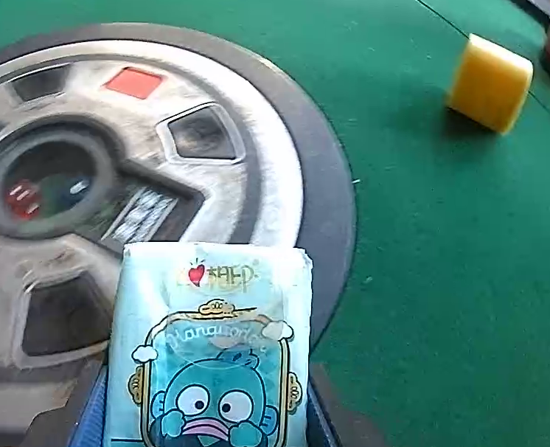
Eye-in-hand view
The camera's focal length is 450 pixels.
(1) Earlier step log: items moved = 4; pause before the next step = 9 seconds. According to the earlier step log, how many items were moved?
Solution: The earlier step log states that 4 items were moved.
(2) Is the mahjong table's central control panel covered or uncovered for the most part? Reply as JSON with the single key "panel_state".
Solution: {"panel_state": "uncovered"}
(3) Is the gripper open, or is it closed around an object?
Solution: Closed around an object
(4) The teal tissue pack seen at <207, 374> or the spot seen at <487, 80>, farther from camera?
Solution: The spot seen at <487, 80>
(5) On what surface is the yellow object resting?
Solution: The yellow object is resting on the green tabletop.
